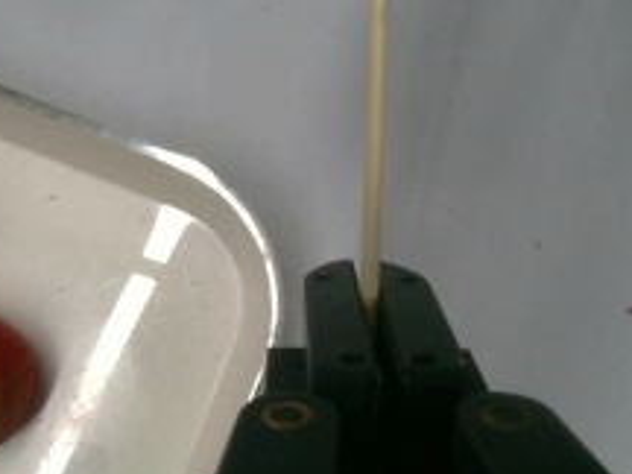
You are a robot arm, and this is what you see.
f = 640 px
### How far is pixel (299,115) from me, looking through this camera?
0.142 m

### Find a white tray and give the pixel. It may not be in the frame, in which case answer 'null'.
(238,244)

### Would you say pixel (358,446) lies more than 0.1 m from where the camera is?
nope

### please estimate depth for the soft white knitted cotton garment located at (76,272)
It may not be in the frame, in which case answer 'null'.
null

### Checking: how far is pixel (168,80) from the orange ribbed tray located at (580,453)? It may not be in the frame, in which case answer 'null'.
null

